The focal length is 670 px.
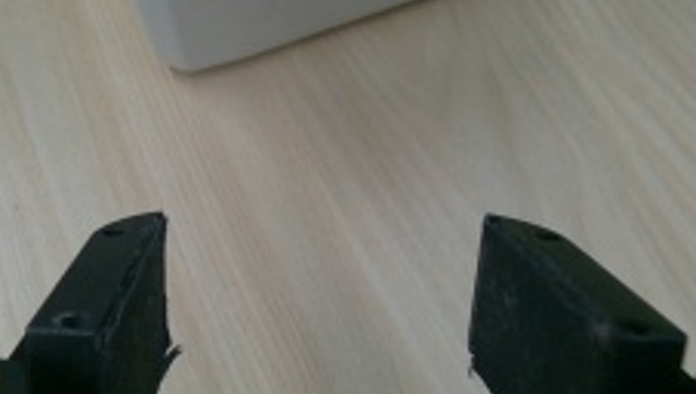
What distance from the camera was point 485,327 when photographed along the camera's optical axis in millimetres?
104

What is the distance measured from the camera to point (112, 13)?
0.232m

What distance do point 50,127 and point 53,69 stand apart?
2.3 cm

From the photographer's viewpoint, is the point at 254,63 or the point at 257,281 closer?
the point at 257,281

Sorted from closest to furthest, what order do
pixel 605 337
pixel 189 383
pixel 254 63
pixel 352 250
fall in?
pixel 605 337 < pixel 189 383 < pixel 352 250 < pixel 254 63

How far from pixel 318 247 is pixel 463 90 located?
0.244ft

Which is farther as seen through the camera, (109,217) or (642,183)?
(642,183)

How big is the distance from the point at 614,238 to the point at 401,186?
6.6 cm

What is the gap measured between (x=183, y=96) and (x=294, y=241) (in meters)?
0.063

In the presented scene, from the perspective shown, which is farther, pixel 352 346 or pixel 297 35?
pixel 297 35

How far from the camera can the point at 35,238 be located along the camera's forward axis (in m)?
0.199

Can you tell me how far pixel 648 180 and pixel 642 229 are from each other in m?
0.017

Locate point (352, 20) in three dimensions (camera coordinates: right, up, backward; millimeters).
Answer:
(1, 61, -234)

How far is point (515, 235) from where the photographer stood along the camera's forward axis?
0.314 feet

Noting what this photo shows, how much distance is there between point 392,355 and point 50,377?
0.463ft

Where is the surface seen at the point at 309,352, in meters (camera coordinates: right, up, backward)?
(-0.012, -0.046, -0.195)

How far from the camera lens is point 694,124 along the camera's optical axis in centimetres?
23.7

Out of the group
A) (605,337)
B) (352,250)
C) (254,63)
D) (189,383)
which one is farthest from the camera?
(254,63)

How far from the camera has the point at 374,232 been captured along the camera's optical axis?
8.33 inches

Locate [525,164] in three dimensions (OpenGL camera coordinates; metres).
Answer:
(0.056, 0.010, -0.225)

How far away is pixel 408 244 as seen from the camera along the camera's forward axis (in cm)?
21.1

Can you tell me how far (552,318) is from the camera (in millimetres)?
84

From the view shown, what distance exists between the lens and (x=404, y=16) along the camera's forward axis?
0.242 m
